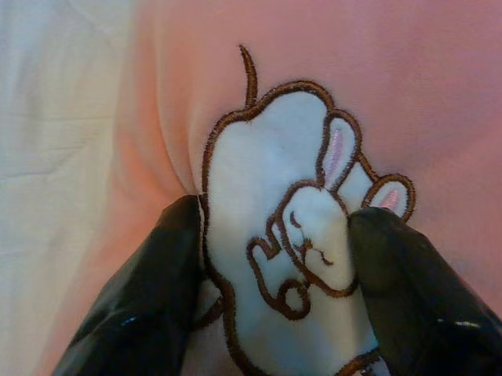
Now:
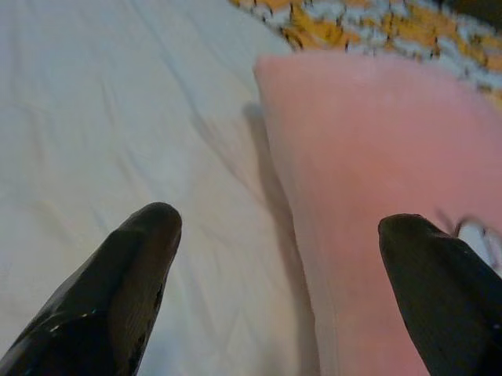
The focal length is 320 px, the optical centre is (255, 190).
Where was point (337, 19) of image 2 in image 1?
out of view
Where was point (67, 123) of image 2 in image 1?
out of view
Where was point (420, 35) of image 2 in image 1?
out of view
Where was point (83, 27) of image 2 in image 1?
out of view
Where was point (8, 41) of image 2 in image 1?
out of view
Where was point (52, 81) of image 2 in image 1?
out of view
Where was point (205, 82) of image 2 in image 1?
out of view
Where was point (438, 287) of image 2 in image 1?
on the gripper
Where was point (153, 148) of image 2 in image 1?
out of view
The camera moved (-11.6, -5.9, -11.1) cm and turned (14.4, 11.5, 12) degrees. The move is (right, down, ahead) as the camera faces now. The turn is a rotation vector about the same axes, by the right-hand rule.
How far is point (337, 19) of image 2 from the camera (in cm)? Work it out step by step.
Same point in image 1: out of view, so can't triangulate
Estimated depth ~ 69.6 cm
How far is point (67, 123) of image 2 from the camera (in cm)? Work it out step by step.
Same point in image 1: out of view, so can't triangulate
Estimated depth ~ 35.2 cm
